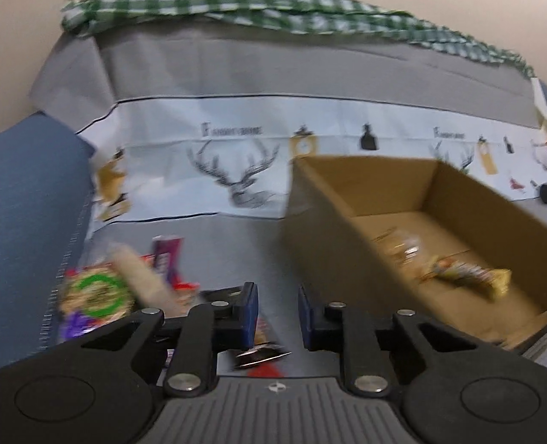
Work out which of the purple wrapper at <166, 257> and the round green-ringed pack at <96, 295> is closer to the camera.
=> the round green-ringed pack
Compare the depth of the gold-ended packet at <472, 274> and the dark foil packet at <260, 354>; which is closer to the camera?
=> the dark foil packet
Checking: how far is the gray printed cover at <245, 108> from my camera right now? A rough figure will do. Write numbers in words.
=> sixty-three centimetres
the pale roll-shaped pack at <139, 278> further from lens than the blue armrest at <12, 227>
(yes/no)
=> yes
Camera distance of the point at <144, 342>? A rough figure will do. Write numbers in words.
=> eight centimetres
